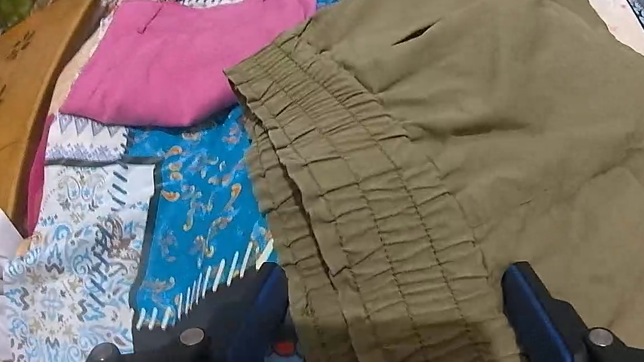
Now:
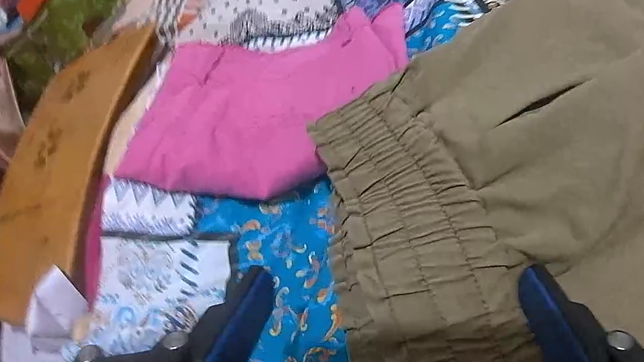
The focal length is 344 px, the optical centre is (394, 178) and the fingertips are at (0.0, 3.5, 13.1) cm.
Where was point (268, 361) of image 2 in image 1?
[182, 254]
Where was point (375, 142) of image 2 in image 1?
[285, 75]
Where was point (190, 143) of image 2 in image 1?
[127, 82]
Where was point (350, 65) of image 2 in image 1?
[268, 17]
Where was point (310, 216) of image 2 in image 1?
[223, 135]
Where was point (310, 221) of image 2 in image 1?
[223, 140]
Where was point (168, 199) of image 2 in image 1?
[105, 131]
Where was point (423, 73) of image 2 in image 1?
[325, 21]
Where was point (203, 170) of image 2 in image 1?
[136, 104]
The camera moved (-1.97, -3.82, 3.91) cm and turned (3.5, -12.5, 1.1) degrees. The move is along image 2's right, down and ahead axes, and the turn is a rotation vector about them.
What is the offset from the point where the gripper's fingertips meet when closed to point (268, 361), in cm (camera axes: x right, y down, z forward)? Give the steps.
In image 1: (182, 254)
Lens distortion: too large to triangulate
Estimated depth ≈ 15.7 cm
Right of the camera ≈ -6.8 cm
Down from the camera ≈ 9.9 cm
From the fingertips = (right, down, depth) − fingertips = (-6.8, 9.9, 15.7) − (0.0, 3.5, 13.1) = (-6.8, 6.4, 2.6) cm
Would closing now pinch that exact spot? no
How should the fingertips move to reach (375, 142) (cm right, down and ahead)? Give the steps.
In image 1: (285, 75)
Lens distortion: too large to triangulate
Estimated depth ≈ 15.8 cm
Right of the camera = (x − centre x) × depth / focal length = (375 − 394) × 15.8 / 344 = -0.9 cm
Down from the camera = (y − centre y) × depth / focal length = (142 − 178) × 15.8 / 344 = -1.7 cm
From the fingertips = (right, down, depth) − fingertips = (-0.9, -1.7, 15.8) − (0.0, 3.5, 13.1) = (-0.9, -5.2, 2.7) cm
Would closing now pinch that exact spot? no
